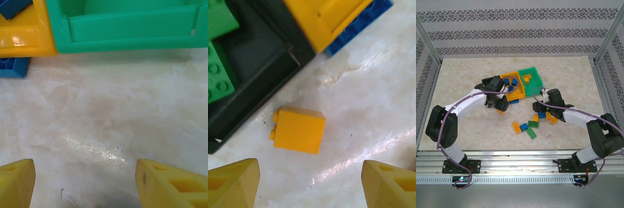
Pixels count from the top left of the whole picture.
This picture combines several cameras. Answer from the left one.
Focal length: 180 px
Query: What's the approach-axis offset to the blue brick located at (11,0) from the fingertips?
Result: 6.6 inches
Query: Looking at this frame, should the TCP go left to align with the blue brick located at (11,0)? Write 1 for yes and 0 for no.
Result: 1
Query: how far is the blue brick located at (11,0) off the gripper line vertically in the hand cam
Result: up by 3.4 inches
